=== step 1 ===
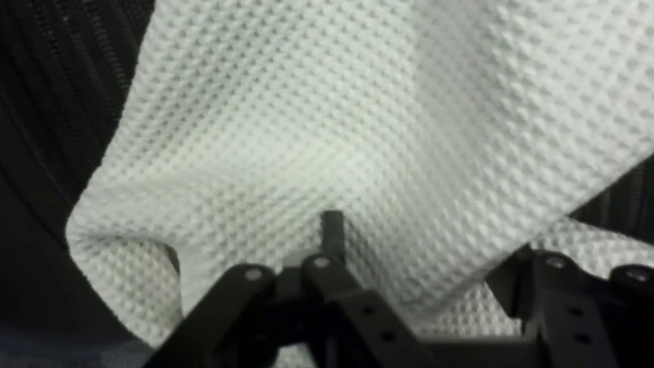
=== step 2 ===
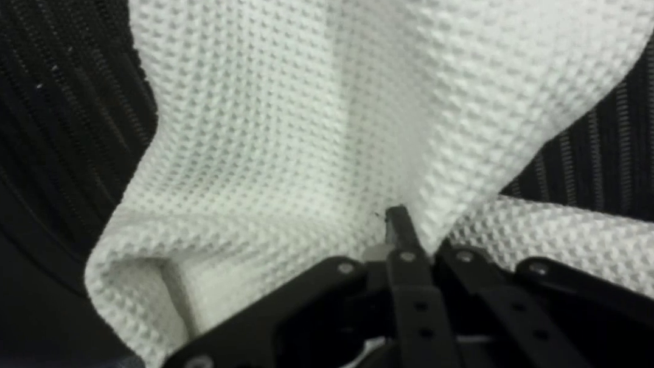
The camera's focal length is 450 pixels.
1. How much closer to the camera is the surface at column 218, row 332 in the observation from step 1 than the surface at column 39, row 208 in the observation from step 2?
112 millimeters
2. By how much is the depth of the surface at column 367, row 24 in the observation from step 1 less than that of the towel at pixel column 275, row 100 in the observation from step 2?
23 millimeters
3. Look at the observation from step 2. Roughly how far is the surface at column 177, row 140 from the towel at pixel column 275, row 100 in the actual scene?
42 millimeters
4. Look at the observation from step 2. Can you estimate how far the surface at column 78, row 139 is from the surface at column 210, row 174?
64 millimeters
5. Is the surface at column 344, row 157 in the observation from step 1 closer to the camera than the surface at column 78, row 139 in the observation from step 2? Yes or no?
yes
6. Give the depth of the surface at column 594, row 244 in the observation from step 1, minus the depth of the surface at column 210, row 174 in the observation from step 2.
-25 millimeters
